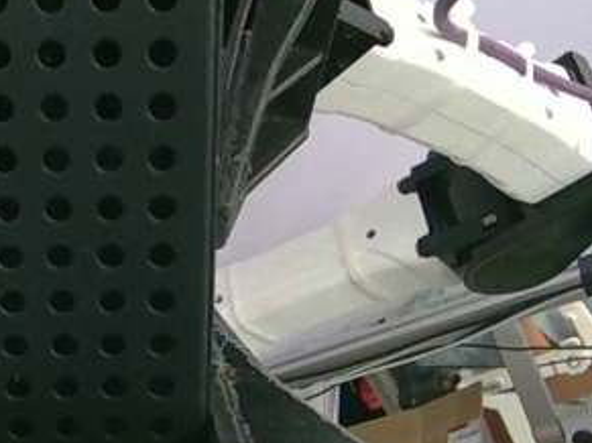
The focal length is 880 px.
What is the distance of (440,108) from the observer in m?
0.438

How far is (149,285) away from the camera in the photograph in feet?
0.285

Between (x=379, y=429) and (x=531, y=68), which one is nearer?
(x=531, y=68)

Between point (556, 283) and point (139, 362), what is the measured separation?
2.929 feet

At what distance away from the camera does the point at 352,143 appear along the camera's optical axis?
3.000 ft

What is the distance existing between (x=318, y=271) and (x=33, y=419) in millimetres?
516

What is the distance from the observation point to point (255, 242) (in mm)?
986

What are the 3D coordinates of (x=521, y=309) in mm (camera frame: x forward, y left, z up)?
(947, -223, -89)

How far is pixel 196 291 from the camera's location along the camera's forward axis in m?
0.088

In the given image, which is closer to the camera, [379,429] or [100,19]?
[100,19]

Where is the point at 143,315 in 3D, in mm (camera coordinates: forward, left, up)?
(88, 15, -10)

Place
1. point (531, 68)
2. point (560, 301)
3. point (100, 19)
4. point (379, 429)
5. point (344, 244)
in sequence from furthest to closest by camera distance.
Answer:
point (379, 429) > point (560, 301) > point (344, 244) > point (531, 68) > point (100, 19)

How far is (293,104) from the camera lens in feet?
0.837

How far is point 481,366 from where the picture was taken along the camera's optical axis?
104.3 centimetres

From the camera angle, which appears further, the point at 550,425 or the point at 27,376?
the point at 550,425

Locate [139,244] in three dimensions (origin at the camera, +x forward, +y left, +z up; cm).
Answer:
(8.5, 1.5, -0.2)

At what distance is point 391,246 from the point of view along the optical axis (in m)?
0.581

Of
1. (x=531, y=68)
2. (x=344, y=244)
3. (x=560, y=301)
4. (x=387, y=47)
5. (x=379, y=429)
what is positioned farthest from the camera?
(x=379, y=429)

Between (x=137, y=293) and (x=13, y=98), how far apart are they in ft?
0.075

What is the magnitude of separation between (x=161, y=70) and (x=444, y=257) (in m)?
0.492

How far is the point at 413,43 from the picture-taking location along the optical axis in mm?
404

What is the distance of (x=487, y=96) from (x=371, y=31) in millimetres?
88

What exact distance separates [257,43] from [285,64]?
0.094 ft
